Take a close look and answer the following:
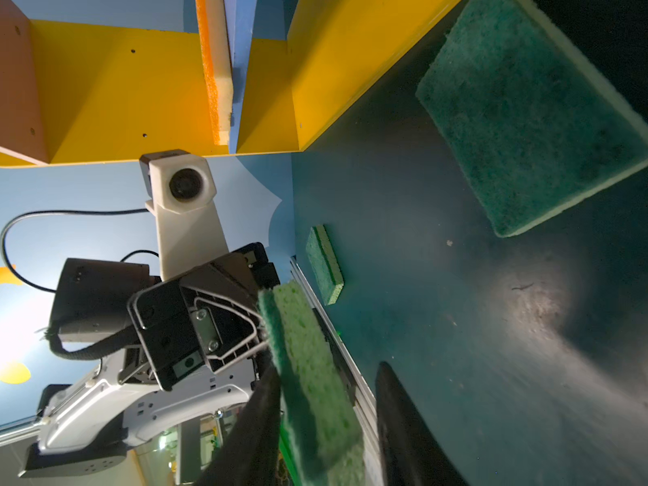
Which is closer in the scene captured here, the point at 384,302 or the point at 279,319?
the point at 279,319

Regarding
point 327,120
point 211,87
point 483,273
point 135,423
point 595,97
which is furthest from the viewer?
point 135,423

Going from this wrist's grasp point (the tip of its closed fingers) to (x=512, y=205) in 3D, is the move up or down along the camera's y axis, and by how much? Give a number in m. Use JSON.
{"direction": "up", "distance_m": 0.062}

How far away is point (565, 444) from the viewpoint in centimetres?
16.4

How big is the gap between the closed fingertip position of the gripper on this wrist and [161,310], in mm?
121

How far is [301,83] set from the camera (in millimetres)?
454

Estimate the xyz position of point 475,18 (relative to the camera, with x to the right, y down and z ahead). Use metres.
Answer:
(0.084, -0.117, 0.143)

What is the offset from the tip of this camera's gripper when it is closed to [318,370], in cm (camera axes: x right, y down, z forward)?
(-0.1, -0.4, -0.4)

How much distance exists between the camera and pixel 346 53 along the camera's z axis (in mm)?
299

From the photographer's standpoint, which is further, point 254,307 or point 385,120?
point 385,120

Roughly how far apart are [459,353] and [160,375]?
219 millimetres

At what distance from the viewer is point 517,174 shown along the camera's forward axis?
5.52 inches

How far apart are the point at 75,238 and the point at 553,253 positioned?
2.659 ft

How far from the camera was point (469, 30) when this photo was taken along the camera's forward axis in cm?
14.8

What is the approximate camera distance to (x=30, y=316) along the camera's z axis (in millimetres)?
631

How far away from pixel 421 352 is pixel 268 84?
478 millimetres

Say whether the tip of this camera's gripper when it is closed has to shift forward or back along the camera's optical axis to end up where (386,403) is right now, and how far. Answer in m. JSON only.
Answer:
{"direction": "back", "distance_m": 0.018}

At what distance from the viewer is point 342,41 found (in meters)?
0.303

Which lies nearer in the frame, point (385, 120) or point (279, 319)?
point (279, 319)

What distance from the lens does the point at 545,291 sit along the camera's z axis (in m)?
0.158

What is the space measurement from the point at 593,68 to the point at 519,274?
0.105m

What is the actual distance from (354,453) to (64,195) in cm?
74.6

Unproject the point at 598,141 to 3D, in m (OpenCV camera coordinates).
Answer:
(0.112, -0.038, 0.108)

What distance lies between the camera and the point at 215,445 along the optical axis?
815 millimetres

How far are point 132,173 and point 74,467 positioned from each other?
0.479m

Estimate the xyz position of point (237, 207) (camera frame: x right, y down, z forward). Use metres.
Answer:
(-0.224, -0.088, 0.703)

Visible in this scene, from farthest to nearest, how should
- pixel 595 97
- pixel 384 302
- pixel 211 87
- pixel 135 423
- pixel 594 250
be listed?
pixel 135 423
pixel 384 302
pixel 211 87
pixel 594 250
pixel 595 97
